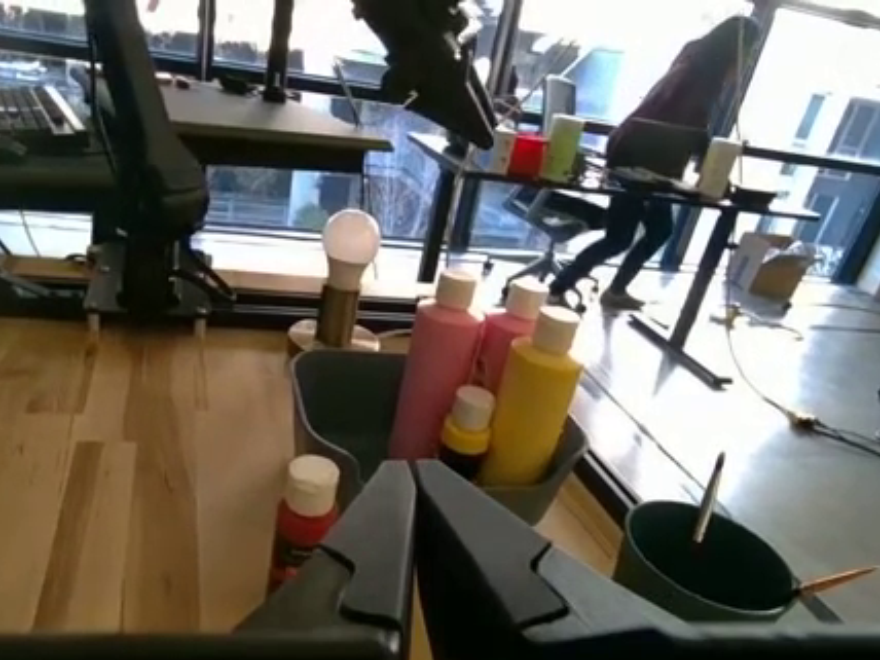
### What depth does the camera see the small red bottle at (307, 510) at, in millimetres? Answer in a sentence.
From where the picture was taken, the small red bottle at (307, 510) is about 352 millimetres away.

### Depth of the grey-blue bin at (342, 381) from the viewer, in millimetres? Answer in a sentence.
The grey-blue bin at (342, 381) is at a depth of 543 millimetres.

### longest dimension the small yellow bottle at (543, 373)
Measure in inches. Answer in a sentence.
Measured end to end, the small yellow bottle at (543, 373) is approximately 5.0 inches.

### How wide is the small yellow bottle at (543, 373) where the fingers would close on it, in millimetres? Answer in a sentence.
For the small yellow bottle at (543, 373), the width is 47 millimetres.

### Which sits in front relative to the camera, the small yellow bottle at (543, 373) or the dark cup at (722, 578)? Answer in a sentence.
In this photo, of the small yellow bottle at (543, 373) and the dark cup at (722, 578), the one closer to the camera is the dark cup.

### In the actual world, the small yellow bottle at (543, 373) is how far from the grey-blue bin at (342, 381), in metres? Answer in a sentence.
The straight-line distance between the small yellow bottle at (543, 373) and the grey-blue bin at (342, 381) is 0.173 metres.

